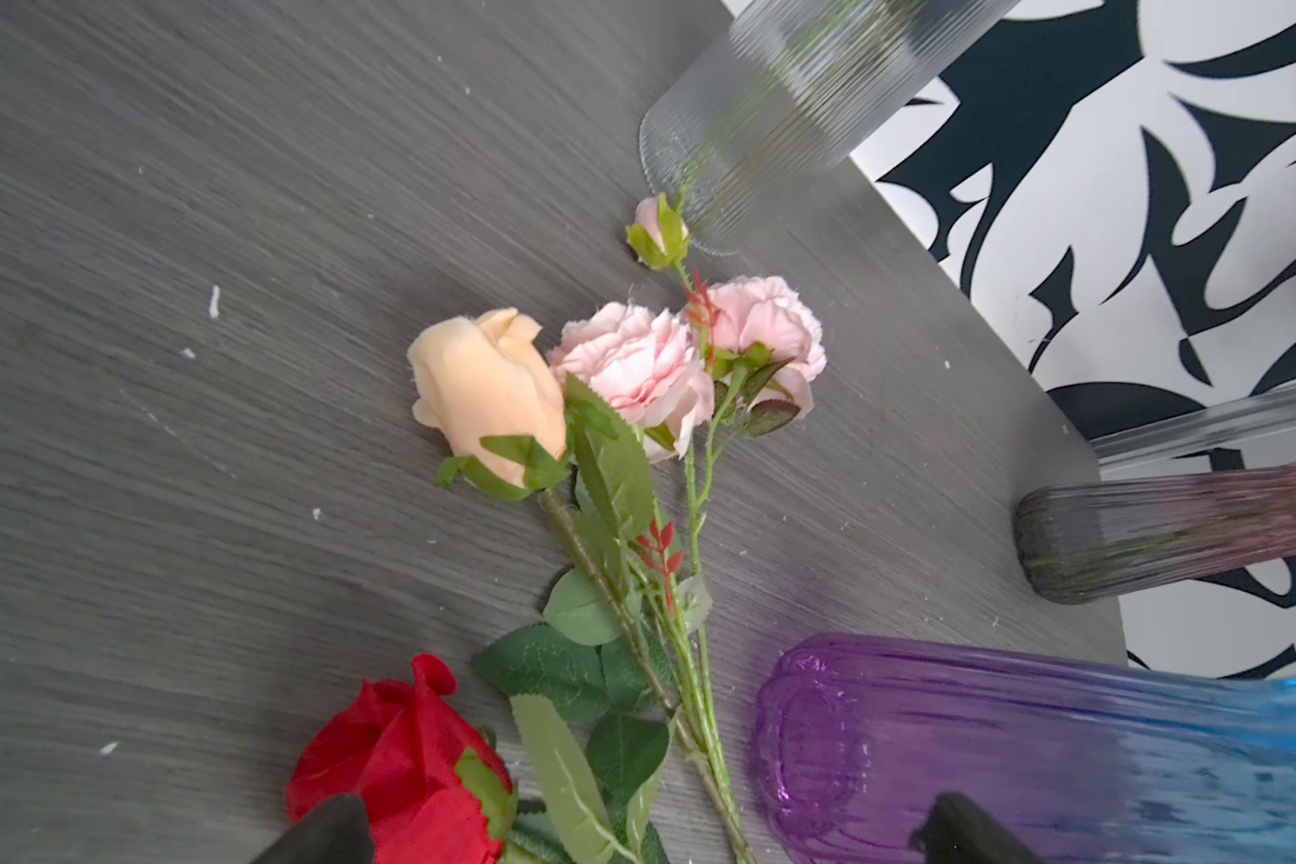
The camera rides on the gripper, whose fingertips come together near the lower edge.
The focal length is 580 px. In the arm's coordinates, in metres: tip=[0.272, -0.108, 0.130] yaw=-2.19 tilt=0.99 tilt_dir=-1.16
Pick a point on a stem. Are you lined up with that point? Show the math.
Stem: at (521, 863)
Going straight down, the gripper lands at: (453, 792)
Offset right in the picture: about 0.033 m
Offset up in the picture: about -0.022 m
Picture right, in the arm's axes = (cos(yaw), sin(yaw)) = (cos(-2.19), sin(-2.19)) = (-0.580, -0.814)
Picture up, in the arm's axes = (-sin(yaw), cos(yaw)) = (0.814, -0.580)
Move = offset right * picture right + offset up * picture up = 0.033 * (-0.580, -0.814) + (-0.022) * (0.814, -0.580) = (-0.037, -0.014) m
Target = tip + move = (0.272, -0.108) + (-0.037, -0.014) = (0.235, -0.122) m
Length of the move = sqrt((-0.037)^2 + (-0.014)^2) = 0.040 m
Lined up (within 0.02 m)? 0.040 >= 0.02, so no
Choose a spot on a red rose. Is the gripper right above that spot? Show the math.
Red rose: at (388, 751)
Going straight down, the gripper lands at: (453, 792)
Offset right in the picture: about -0.017 m
Offset up in the picture: about 0.010 m
Picture right, in the arm's axes = (cos(yaw), sin(yaw)) = (cos(-2.19), sin(-2.19)) = (-0.580, -0.814)
Picture up, in the arm's axes = (-sin(yaw), cos(yaw)) = (0.814, -0.580)
Move = offset right * picture right + offset up * picture up = -0.017 * (-0.580, -0.814) + 0.010 * (0.814, -0.580) = (0.018, 0.008) m
Target = tip + move = (0.272, -0.108) + (0.018, 0.008) = (0.290, -0.100) m
Length of the move = sqrt(0.018^2 + 0.008^2) = 0.01970 m
Lined up (within 0.02 m)? 0.01970 < 0.02, so yes
